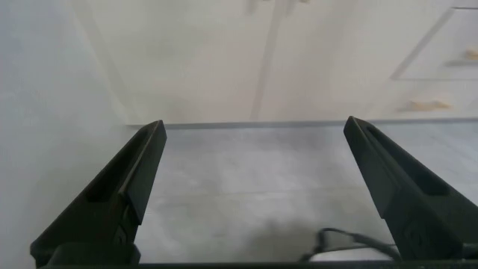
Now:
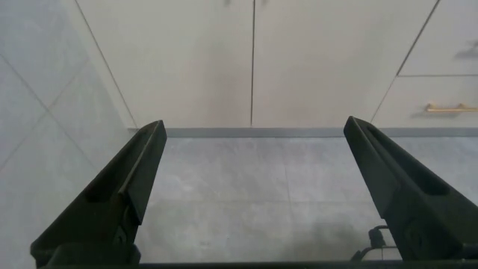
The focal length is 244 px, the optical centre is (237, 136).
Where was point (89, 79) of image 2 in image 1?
[89, 82]
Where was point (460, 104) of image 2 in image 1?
[437, 102]
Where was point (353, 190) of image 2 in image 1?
[342, 178]
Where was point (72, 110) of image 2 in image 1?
[79, 121]
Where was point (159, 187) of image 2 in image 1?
[164, 183]
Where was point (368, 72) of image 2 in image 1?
[368, 76]
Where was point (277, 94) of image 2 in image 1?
[282, 93]
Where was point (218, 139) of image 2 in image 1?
[216, 129]
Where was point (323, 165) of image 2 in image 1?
[315, 154]
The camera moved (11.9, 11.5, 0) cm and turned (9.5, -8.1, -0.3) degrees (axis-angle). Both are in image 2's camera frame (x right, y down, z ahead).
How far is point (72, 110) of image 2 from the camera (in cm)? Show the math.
Match in image 1: (79, 121)
Lens distortion: small
Without the rotation = (79, 121) rotated by (-9.5, 8.1, 0.3) degrees = (124, 161)
Parallax in x = 124 - 72 = 52 px
Pixels from centre = 124 - 237 = -113 px
Depth = (focal length * move right - pixels from centre * move ahead) / parallax = (244 * 11.9 - (-113) * 0) / 52 = (2903.6 - 0) / 52 = 2903.6 / 52 = 55.8 cm
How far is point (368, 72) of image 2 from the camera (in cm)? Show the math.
Match in image 1: (368, 76)
Lens distortion: small
Without the rotation = (368, 76) rotated by (-9.5, 8.1, 0.3) degrees = (412, 115)
Parallax in x = 412 - 368 = 44 px
Pixels from centre = 412 - 237 = 175 px
Depth = (focal length * move right - pixels from centre * move ahead) / parallax = (244 * 11.9 - 175 * 0) / 44 = (2903.6 - 0) / 44 = 2903.6 / 44 = 66.0 cm
